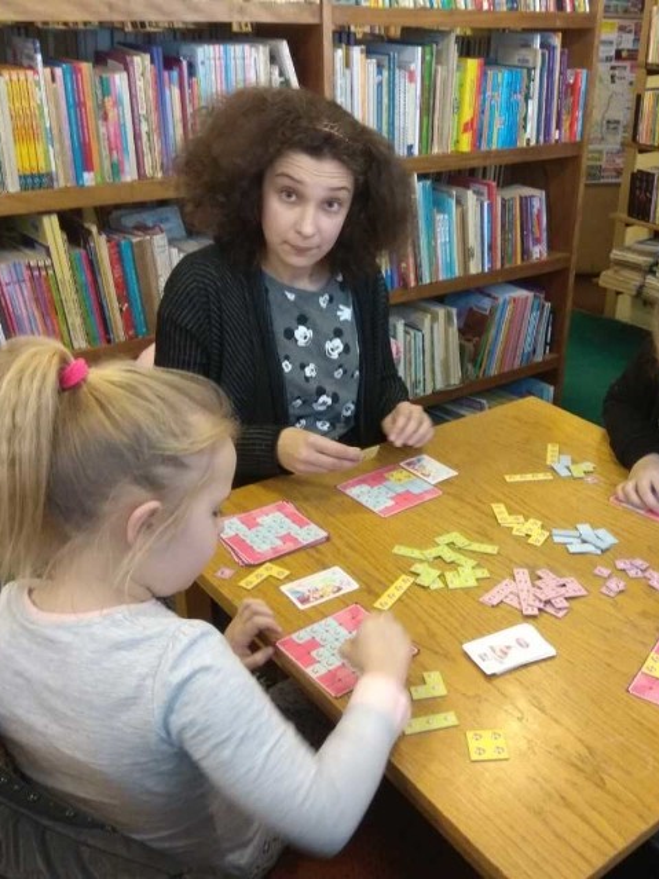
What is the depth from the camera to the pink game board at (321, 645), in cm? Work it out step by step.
Opposite edges: (282, 653), (367, 612)
True size parallel to the image plane ≈ 13.0 cm
Size in pixels = √((367 - 282)² + (653 - 612)²) = 94 px
Focal length ≈ 880 px
Distance from the camera = focal length · true size / size in pixels = 880 · 13.0 / 94 = 121.7 cm
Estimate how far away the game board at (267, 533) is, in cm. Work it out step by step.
Opposite edges: (224, 547), (310, 520)
True size parallel to the image plane ≈ 15.1 cm
Size in pixels = √((310 - 224)² + (547 - 520)²) = 90 px
Distance from the camera = focal length · true size / size in pixels = 880 · 15.1 / 90 = 147.6 cm
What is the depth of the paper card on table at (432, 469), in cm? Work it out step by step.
Opposite edges: (399, 465), (457, 475)
True size parallel to the image plane ≈ 11.4 cm
Size in pixels = √((457 - 399)² + (475 - 465)²) = 59 px
Distance from the camera = focal length · true size / size in pixels = 880 · 11.4 / 59 = 170.0 cm
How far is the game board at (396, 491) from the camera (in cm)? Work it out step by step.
Opposite edges: (339, 485), (441, 492)
True size parallel to the image plane ≈ 18.9 cm
Size in pixels = √((441 - 339)² + (492 - 485)²) = 102 px
Distance from the camera = focal length · true size / size in pixels = 880 · 18.9 / 102 = 163.1 cm
